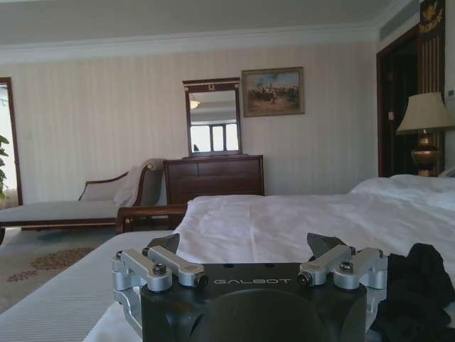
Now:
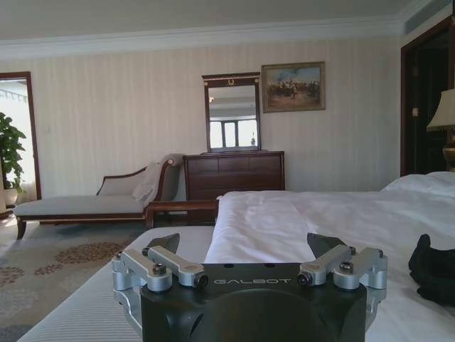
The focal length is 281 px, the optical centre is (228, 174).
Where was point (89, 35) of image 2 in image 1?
[70, 41]
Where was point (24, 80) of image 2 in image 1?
[5, 86]
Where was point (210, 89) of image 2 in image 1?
[191, 94]
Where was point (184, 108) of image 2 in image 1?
[165, 113]
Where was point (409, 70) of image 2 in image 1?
[384, 75]
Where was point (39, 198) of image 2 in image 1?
[20, 204]
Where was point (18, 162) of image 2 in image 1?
[1, 167]
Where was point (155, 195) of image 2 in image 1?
[135, 200]
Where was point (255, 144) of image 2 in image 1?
[236, 149]
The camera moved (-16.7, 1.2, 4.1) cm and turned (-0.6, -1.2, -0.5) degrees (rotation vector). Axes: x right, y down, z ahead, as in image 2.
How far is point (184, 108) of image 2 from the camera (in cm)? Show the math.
Match in image 1: (165, 113)
Lens distortion: small
Corrected for the turn = (165, 113) rotated by (0.6, 1.2, 0.5) degrees = (172, 110)
Shift in x = 172 − 184 = -12 px
Pixels from centre = 172 − 228 = -56 px
Depth = (focal length × move right − pixels from centre × move ahead) / shift = (281 × (-16.7) − (-56) × 4.1) / (-12) = (-4692.7 − (-229.6)) / (-12) = -4463.1 / (-12) = 371.9 cm
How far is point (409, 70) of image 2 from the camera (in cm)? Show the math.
Match in image 1: (384, 75)
Lens distortion: small
Corrected for the turn = (384, 75) rotated by (0.6, 1.2, 0.5) degrees = (393, 72)
Shift in x = 393 − 409 = -16 px
Pixels from centre = 393 − 228 = 165 px
Depth = (focal length × move right − pixels from centre × move ahead) / shift = (281 × (-16.7) − 165 × 4.1) / (-16) = (-4692.7 − 676.5) / (-16) = -5369.2 / (-16) = 335.6 cm
